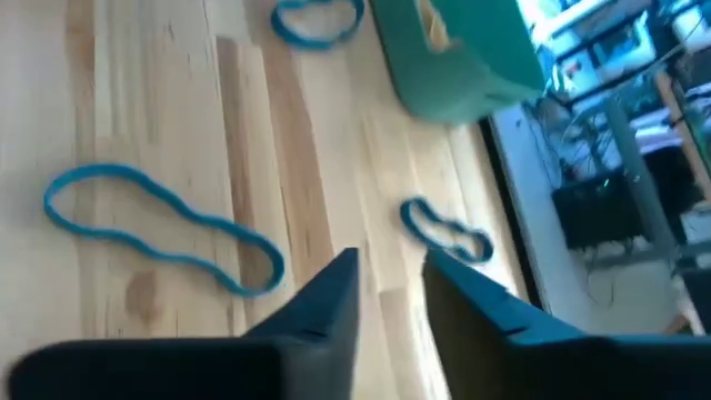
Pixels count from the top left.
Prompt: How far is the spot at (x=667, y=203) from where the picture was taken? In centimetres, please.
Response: 253.3 centimetres

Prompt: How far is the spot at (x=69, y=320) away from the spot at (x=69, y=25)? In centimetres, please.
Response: 19.9 centimetres

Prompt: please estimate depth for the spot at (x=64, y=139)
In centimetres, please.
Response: 22.6 centimetres

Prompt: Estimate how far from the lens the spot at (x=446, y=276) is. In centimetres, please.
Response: 8.2 centimetres

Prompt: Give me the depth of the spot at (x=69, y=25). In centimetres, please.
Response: 24.8 centimetres

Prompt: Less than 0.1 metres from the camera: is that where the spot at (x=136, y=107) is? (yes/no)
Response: no

